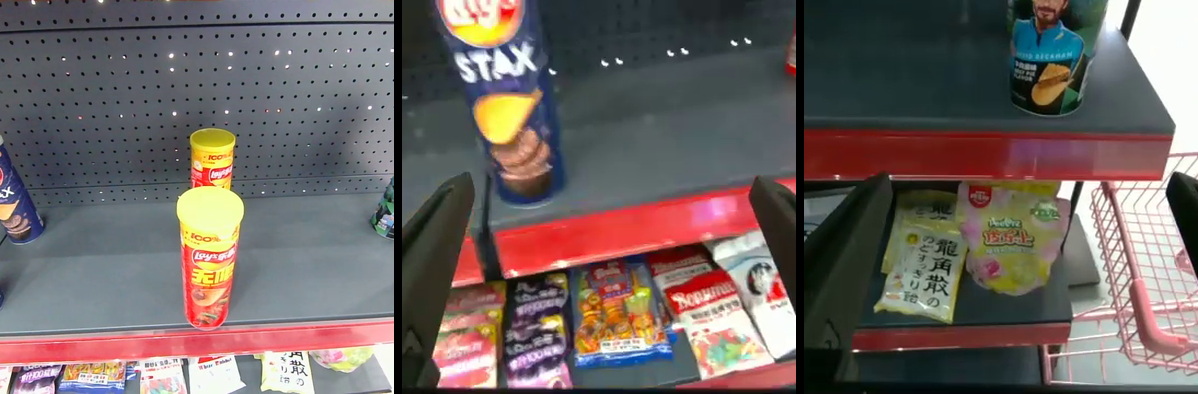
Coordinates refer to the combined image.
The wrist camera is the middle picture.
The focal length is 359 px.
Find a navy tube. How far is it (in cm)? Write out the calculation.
Location: (506, 104)
Endpoints: (469, 104), (552, 89)
Apparent size = sqrt((552 - 469)**2 + (104 - 89)**2) = 84 px
Physical size ~ 6.1 cm
Depth = focal length * physical size / apparent size = 359 * 6.1 / 84 = 26.1 cm
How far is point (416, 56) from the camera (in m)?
0.495
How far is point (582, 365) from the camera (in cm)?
59.8
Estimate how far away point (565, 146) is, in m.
0.385
